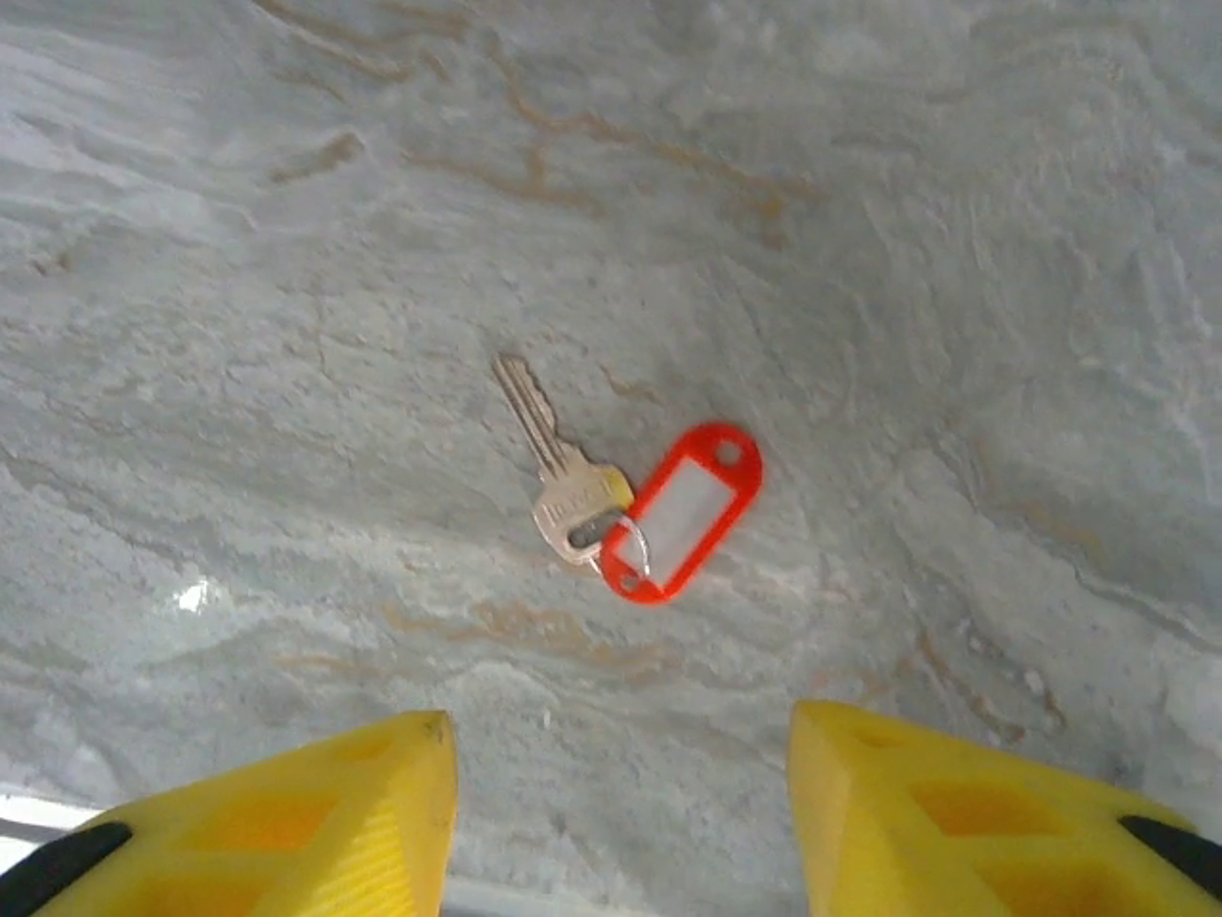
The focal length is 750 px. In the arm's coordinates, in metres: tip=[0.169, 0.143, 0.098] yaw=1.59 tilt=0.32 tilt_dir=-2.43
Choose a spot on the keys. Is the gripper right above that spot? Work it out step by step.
Keys: at (623, 499)
Going straight down, the gripper lands at: (694, 540)
Error right in the image: about -0.017 m
Error up in the image: about 0.009 m
Image right, in the arm's axes = (cos(yaw), sin(yaw)) = (cos(1.59), sin(1.59)) = (-0.019, 1.000)
Image up, in the arm's axes = (-sin(yaw), cos(yaw)) = (-1.000, -0.019)
Move = error right * image right + error up * image up = -0.017 * (-0.019, 1.000) + 0.009 * (-1.000, -0.019) = (-0.009, -0.017) m
New position = tip + move = (0.169, 0.143) + (-0.009, -0.017) = (0.160, 0.126) m
Distance to move = sqrt((-0.009)^2 + (-0.017)^2) = 0.019 m
Lined up (within 0.02 m)? 0.019 < 0.02, so yes
